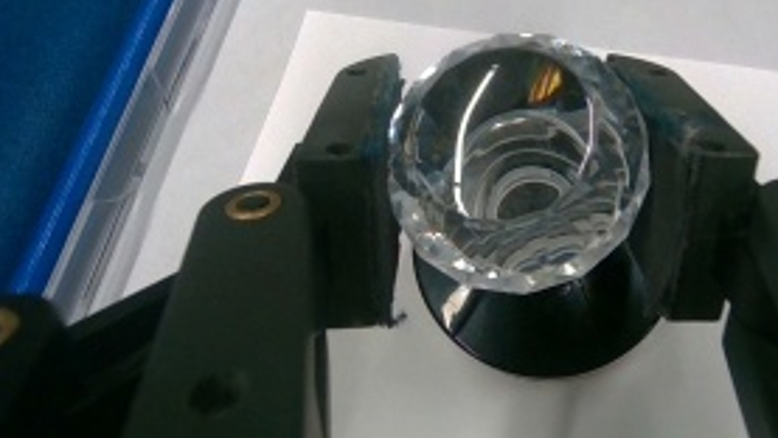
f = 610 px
is the faceted crystal ball over 2 cm wide Answer: Yes.
